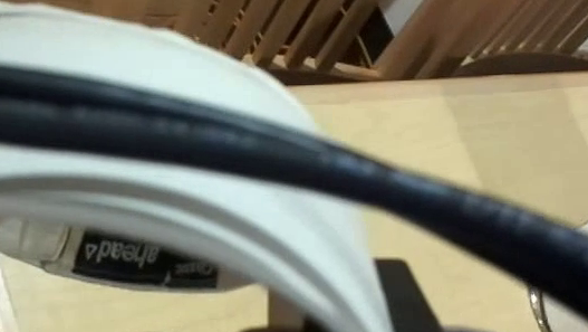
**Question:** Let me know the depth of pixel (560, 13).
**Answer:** 1235 millimeters.

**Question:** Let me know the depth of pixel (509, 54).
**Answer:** 1253 millimeters.

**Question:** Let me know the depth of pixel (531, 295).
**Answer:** 686 millimeters.

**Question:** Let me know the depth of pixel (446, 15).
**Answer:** 1026 millimeters.

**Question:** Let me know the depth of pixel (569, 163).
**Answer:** 815 millimeters.

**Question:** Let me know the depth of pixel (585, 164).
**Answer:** 827 millimeters.

